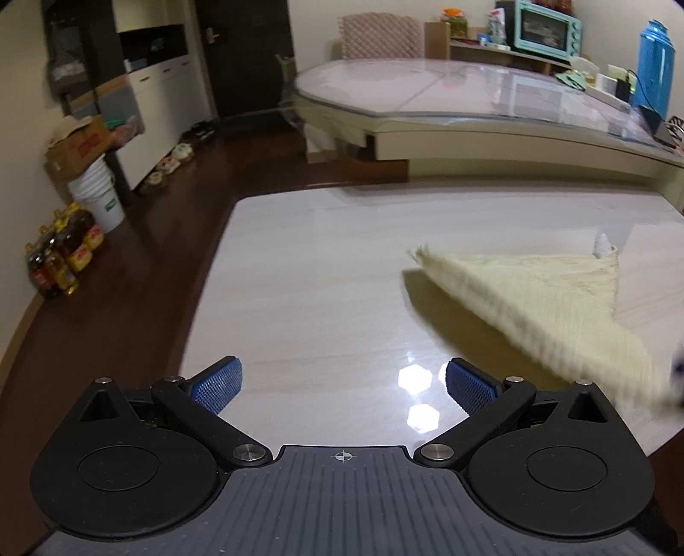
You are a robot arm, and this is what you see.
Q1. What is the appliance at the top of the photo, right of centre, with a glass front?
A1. It looks like a small oven or microwave.

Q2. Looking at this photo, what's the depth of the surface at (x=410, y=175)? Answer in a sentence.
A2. It's about 0.417 m away.

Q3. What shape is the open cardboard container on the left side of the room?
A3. It is box-shaped, with flat sides.

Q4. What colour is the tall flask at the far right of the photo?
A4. The tall flask is blue.

